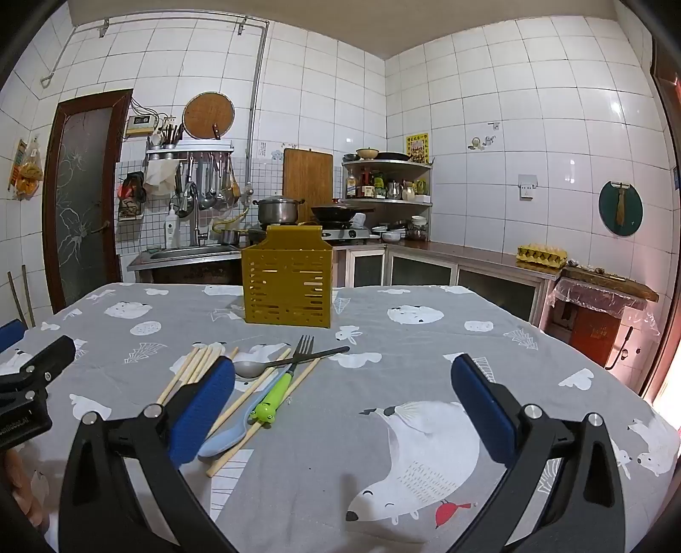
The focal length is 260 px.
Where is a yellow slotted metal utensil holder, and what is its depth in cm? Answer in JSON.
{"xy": [286, 282], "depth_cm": 42.9}
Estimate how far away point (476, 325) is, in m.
0.447
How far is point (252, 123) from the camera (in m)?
1.562
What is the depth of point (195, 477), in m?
0.135
